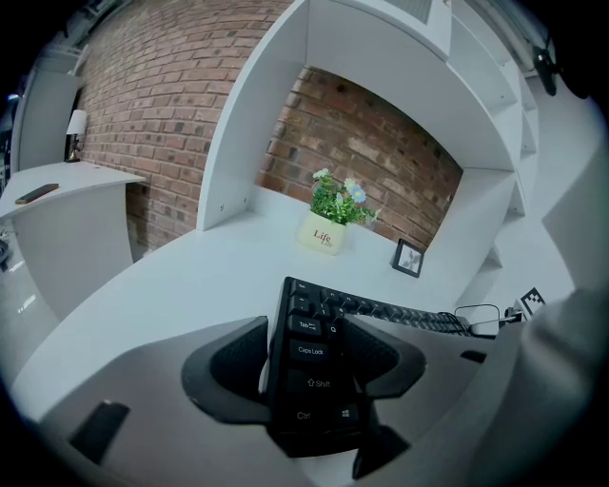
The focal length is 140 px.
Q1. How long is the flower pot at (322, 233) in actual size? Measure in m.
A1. 0.11 m

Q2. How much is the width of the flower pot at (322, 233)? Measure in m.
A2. 0.07 m

